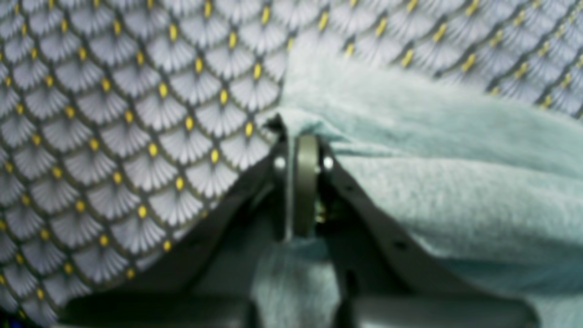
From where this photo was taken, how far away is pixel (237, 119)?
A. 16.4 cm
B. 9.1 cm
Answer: A
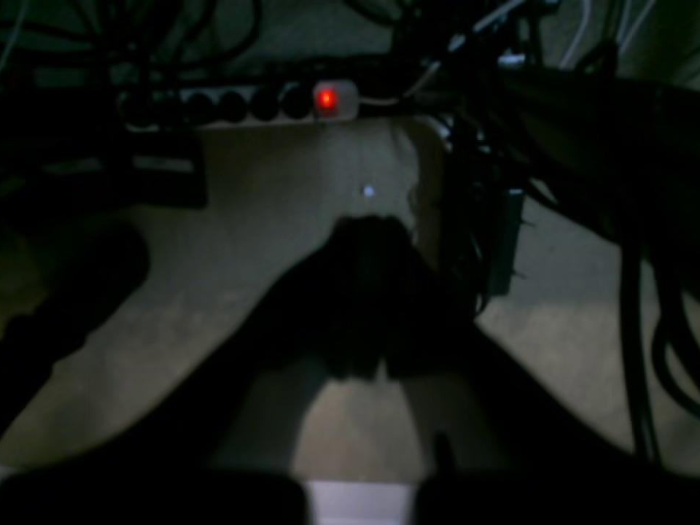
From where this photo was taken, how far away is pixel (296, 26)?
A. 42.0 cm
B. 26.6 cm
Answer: A
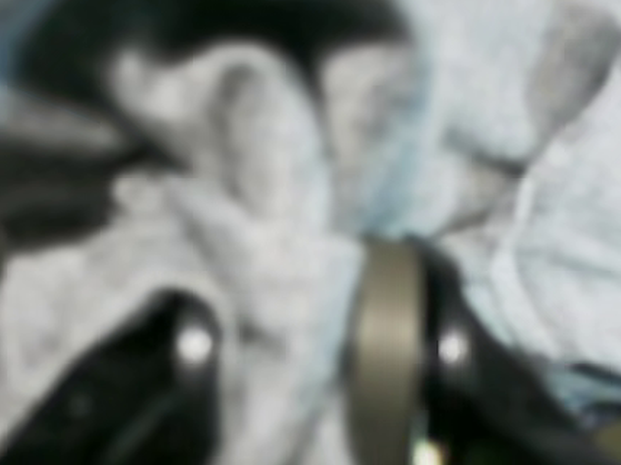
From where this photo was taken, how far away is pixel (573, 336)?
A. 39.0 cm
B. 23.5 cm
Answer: B
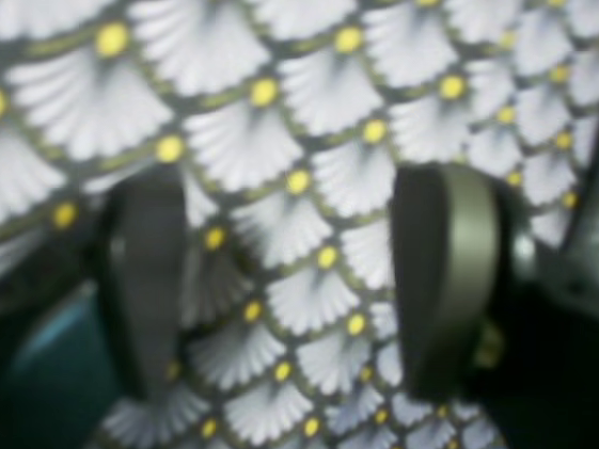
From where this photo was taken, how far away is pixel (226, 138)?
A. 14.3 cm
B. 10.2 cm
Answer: A
